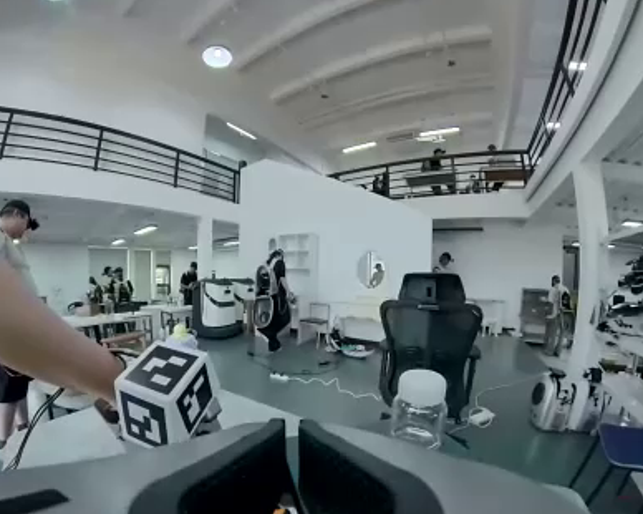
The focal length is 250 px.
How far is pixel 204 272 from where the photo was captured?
16.145ft

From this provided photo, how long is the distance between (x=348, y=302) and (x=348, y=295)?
157 mm

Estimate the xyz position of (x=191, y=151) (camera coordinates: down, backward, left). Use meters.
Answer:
(-2.338, -4.830, 2.698)

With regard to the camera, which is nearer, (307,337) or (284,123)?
(307,337)

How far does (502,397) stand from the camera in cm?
210.3

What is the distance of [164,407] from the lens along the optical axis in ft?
0.486

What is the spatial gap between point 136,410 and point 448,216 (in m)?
5.487

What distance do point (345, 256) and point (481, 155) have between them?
12.154 ft

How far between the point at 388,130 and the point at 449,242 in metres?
4.227

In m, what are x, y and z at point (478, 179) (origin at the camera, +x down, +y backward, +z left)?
(-1.701, -4.939, -3.306)

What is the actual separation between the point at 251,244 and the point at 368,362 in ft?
11.324

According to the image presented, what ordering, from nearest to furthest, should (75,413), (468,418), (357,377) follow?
(75,413)
(468,418)
(357,377)

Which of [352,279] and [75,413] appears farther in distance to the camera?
[352,279]

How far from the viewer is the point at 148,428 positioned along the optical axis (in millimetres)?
150

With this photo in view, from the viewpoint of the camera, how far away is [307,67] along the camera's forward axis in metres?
5.591

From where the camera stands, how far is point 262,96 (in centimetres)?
635.1

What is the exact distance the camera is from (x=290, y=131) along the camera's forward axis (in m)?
7.455

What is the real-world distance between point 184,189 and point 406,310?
477.7 cm

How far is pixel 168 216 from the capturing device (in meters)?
4.491

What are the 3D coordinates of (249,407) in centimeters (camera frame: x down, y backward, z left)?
(43.7, -62.6, 20.7)

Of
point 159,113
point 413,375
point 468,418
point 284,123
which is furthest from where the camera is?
point 284,123

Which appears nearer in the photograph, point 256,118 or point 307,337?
point 307,337

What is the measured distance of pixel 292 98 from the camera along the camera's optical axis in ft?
21.766
